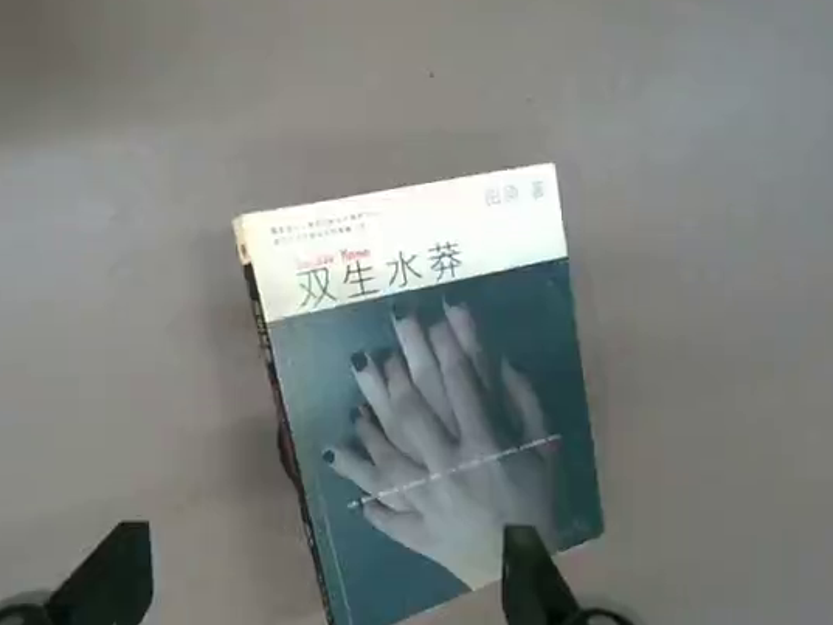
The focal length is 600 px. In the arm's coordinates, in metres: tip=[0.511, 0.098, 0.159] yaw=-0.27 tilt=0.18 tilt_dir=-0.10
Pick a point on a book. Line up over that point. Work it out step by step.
Book: pixel (421, 394)
Going straight down, the gripper lands at: (301, 421)
Gap right in the image ≈ 0.061 m
Gap up in the image ≈ 0.008 m
Image right, in the arm's axes = (cos(yaw), sin(yaw)) = (cos(-0.27), sin(-0.27)) = (0.964, -0.267)
Image up, in the arm's axes = (-sin(yaw), cos(yaw)) = (0.267, 0.964)
Move = gap right × image right + gap up × image up = 0.061 × (0.964, -0.267) + 0.008 × (0.267, 0.964) = (0.061, -0.009) m
New position = tip + move = (0.511, 0.098) + (0.061, -0.009) = (0.572, 0.089) m
Distance to move = √(0.061² + (-0.009)²) = 0.062 m
Lined up already (within 0.02 m)? 0.062 ≥ 0.02, so no
